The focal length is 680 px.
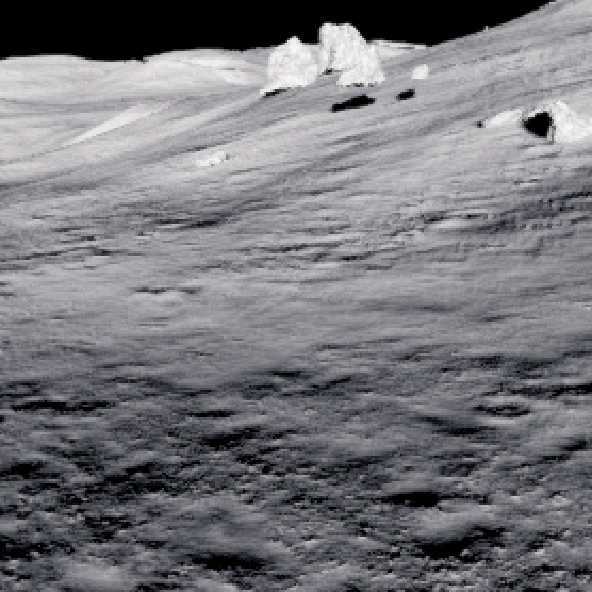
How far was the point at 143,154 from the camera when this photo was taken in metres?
57.1

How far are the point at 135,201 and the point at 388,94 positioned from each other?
2301cm

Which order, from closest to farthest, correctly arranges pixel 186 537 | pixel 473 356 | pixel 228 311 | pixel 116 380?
pixel 186 537 → pixel 473 356 → pixel 116 380 → pixel 228 311

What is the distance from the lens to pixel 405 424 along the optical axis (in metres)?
10.1

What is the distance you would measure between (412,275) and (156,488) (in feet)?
35.0

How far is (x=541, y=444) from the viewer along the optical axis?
360 inches

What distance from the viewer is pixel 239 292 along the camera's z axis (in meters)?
18.9

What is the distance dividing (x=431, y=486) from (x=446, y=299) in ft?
25.8

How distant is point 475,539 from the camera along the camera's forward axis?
7219 mm

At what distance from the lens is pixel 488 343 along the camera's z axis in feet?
42.0

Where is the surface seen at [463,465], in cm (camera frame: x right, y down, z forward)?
(209, 220, 879)

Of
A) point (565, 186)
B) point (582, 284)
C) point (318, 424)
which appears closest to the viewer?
point (318, 424)

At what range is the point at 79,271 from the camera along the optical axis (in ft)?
80.0

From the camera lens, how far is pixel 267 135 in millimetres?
49253

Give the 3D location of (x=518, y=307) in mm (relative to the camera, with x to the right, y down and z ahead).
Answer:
(4353, 358, 14468)

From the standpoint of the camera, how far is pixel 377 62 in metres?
43.5

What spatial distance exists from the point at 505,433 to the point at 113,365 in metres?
8.25

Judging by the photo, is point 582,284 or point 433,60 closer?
point 582,284

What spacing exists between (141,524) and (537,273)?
11.5 m

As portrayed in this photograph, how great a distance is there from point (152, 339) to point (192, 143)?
41205 millimetres

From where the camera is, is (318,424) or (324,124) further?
(324,124)

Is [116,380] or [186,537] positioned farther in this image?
[116,380]

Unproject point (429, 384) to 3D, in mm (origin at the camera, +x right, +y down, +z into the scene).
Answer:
(2122, 1518, 11452)
